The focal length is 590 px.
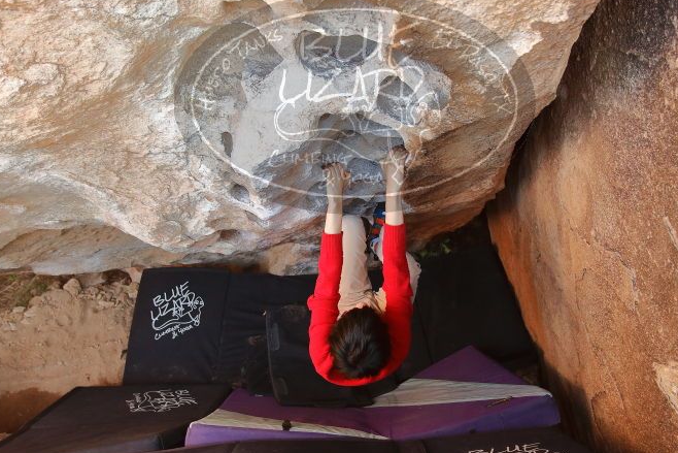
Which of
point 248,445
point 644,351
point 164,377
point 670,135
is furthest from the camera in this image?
point 164,377

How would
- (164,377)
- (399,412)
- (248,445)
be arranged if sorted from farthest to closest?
(164,377)
(399,412)
(248,445)

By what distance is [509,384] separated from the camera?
2234 millimetres

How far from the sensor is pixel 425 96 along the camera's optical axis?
1575mm

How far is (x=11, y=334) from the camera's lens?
304 centimetres

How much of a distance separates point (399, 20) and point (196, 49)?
541 mm

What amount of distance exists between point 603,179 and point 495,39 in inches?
21.8

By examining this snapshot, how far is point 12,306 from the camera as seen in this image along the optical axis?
3065 mm

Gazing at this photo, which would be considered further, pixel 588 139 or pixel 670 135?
pixel 588 139

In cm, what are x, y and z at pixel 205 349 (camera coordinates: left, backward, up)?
(63, -280, -58)

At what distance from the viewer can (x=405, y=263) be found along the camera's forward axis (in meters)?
1.95

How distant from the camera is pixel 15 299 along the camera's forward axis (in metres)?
3.07

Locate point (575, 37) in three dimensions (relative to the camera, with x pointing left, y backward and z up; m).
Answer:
(-0.58, -1.41, 0.46)

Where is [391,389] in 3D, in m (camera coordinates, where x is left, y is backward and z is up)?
(-0.22, -2.47, -0.68)

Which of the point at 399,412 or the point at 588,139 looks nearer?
the point at 588,139

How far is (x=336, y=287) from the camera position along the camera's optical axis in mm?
1938

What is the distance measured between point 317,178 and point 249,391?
1.09m

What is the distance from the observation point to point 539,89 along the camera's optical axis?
1.59 meters

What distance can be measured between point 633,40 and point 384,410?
157 cm

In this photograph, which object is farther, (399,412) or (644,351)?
(399,412)

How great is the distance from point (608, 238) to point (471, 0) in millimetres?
834

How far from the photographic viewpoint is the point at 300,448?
5.99ft

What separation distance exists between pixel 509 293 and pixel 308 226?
1.05 meters
